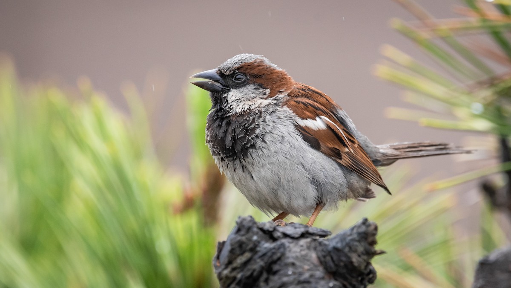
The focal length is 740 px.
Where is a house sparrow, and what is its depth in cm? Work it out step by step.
Position in the image: (292, 142)
Edge pixels: (192, 82), (388, 191)
Apparent size = √((388 − 192)² + (191 − 82)²) = 224 px
Actual size ≈ 11.5 cm
Distance = focal length × actual size / apparent size = 740 × 11.5 / 224 = 38.0 cm
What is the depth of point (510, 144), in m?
0.339
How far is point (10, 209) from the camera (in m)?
0.387
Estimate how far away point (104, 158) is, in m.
0.346
